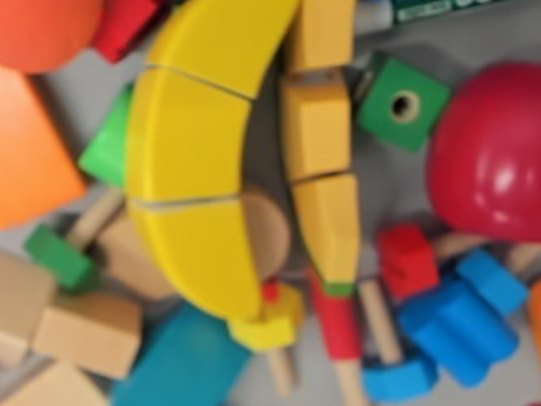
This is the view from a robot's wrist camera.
Give me the range from the camera to the spot at pixel (228,223). Answer in centimetres.
=> 32.6
How far does the spot at pixel (316,179) lie from the point of view of this shot, in centimetres?
=> 35.8
Which sits in front relative to the camera, the spot at pixel (419,310) or the spot at pixel (172,156)?
=> spot at pixel (172,156)
How far is the spot at pixel (383,17) from where the picture was taken, in centimetres?
=> 36.4
From this vantage point, how far off is the spot at pixel (131,197), in centimetres?
=> 32.9
Taking depth into account, what's the distance between the spot at pixel (419,310) and the spot at pixel (131,197), in centimetres?
=> 15.3
From where this photo was taken, how far away is the spot at pixel (10,238), in centimetres?
=> 38.8
